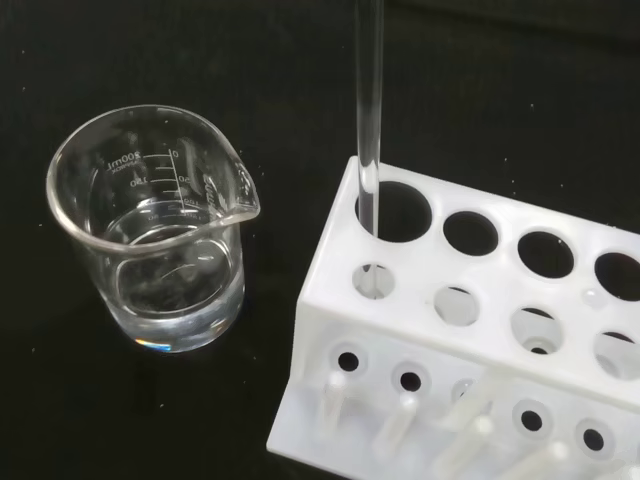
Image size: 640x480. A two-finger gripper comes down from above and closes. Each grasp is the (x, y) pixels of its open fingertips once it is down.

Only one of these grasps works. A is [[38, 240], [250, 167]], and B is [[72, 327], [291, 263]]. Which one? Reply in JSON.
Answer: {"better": "A", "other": "slips"}

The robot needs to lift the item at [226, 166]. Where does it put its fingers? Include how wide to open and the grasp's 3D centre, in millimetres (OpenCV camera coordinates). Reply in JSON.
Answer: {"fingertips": [[42, 248], [268, 191]], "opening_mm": 90, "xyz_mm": [-65, -9, 246]}

